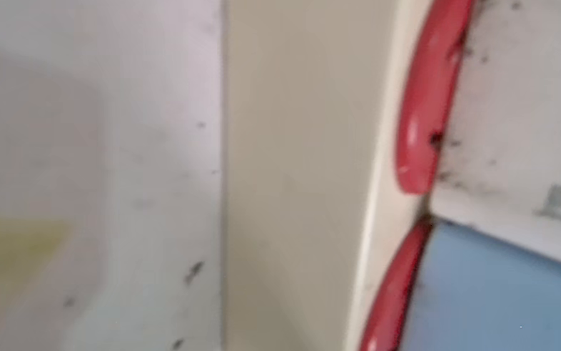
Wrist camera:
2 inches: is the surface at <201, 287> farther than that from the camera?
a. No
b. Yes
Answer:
b
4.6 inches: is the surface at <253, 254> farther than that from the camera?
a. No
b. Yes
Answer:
a
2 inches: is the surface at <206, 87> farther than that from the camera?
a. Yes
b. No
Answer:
a
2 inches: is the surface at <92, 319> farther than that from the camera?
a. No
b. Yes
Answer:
b
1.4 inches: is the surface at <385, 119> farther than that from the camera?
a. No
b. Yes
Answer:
b
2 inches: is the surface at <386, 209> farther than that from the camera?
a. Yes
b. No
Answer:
a
